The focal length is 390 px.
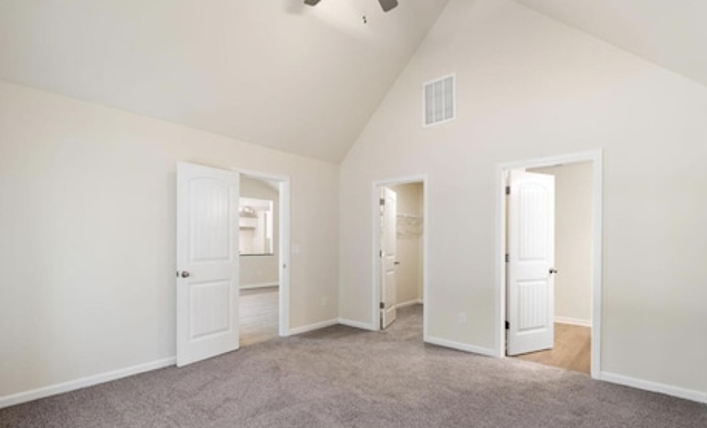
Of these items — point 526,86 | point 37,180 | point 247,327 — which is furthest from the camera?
point 247,327

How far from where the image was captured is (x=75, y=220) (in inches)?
112

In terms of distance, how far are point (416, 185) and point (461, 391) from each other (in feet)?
15.3

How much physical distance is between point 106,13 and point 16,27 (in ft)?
1.87

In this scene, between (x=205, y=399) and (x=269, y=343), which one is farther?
(x=269, y=343)

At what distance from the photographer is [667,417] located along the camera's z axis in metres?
2.98

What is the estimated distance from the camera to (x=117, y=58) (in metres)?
2.80

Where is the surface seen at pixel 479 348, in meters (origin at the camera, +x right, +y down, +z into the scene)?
(1.29, 1.43, 4.33)

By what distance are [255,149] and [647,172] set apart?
3678mm

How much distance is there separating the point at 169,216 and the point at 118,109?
3.42 ft

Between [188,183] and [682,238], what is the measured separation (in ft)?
13.6

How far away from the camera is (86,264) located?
2.91 metres

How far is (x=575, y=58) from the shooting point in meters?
3.90

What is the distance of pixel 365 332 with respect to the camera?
5.02m

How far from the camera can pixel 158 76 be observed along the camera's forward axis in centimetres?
311

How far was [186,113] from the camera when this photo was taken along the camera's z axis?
3.58m

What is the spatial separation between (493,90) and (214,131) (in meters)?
2.95

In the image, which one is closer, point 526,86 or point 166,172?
point 166,172

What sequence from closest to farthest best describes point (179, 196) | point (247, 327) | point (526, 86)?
point (179, 196) < point (526, 86) < point (247, 327)

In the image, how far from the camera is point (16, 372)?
2513 mm

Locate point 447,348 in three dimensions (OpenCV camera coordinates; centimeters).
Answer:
(99, 149, 448)

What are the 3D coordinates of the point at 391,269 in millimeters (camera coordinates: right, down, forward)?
(484, 783, 5602)

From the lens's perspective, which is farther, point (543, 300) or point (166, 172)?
point (543, 300)
